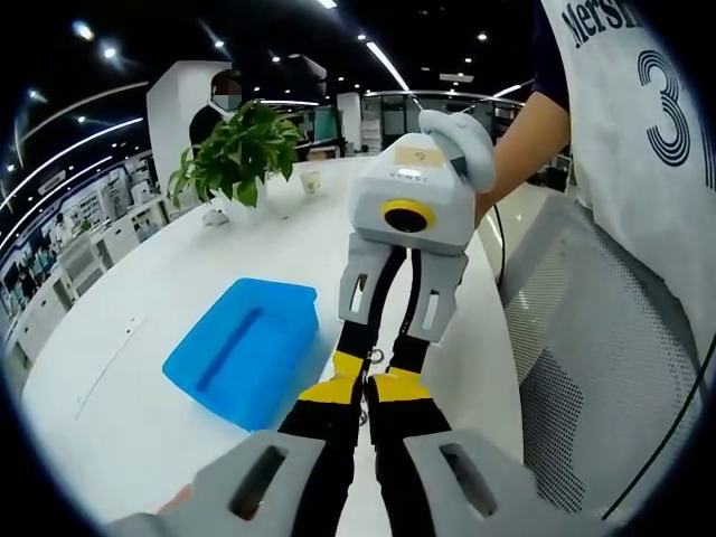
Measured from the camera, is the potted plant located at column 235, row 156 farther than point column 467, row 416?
yep
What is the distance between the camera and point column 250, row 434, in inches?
Point column 250, row 434 sits about 6.5 inches away.
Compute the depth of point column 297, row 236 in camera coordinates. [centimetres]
50.6 centimetres from the camera.
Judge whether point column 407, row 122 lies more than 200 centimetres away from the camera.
yep
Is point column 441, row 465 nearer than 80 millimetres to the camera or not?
yep
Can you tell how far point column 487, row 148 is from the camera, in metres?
Looks like 0.101 metres.
